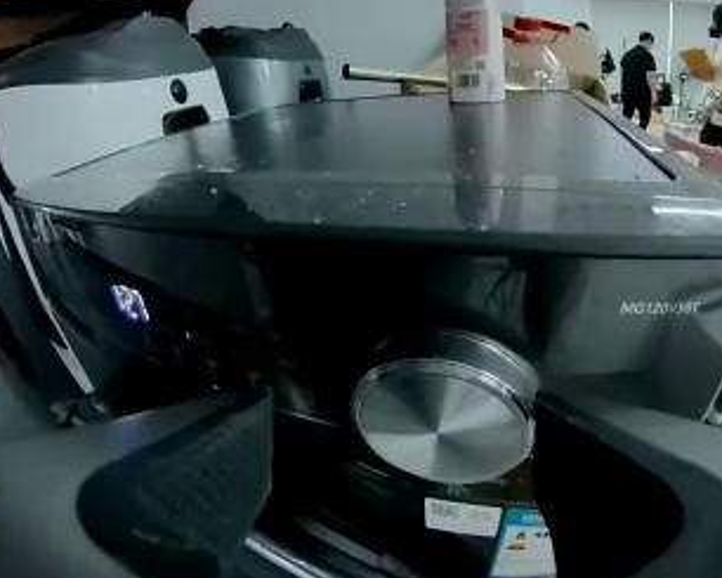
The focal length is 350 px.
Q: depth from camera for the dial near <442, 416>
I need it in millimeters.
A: Roughly 112 millimeters
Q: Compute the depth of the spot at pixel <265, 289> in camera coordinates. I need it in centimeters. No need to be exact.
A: Roughly 14 centimeters
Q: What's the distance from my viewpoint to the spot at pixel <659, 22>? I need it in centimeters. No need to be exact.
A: Roughly 307 centimeters
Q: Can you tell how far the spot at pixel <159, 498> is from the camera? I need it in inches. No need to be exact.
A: Roughly 2 inches
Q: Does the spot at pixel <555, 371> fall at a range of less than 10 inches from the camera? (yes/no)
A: Yes
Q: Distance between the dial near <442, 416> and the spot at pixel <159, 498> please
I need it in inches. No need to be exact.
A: Roughly 3 inches
